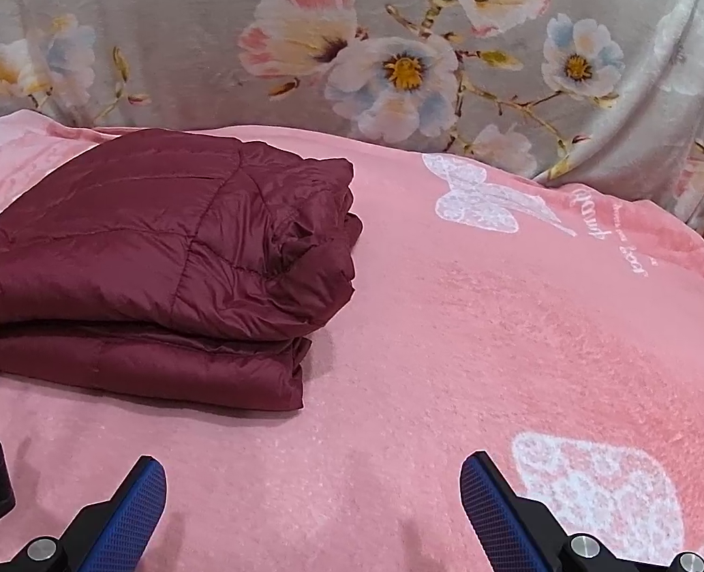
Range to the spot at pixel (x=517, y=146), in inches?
From the viewpoint of this photo, the spot at pixel (x=517, y=146) is 27.4 inches away.

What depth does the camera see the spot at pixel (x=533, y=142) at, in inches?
The spot at pixel (x=533, y=142) lies at roughly 27.0 inches from the camera.

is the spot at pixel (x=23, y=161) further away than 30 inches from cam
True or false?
false

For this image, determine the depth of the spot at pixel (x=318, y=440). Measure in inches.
The distance from the camera to the spot at pixel (x=318, y=440) is 7.2 inches.

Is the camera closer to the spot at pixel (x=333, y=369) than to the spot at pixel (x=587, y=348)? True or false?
true

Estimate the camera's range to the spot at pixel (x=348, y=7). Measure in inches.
Looking through the camera, the spot at pixel (x=348, y=7) is about 21.5 inches away.

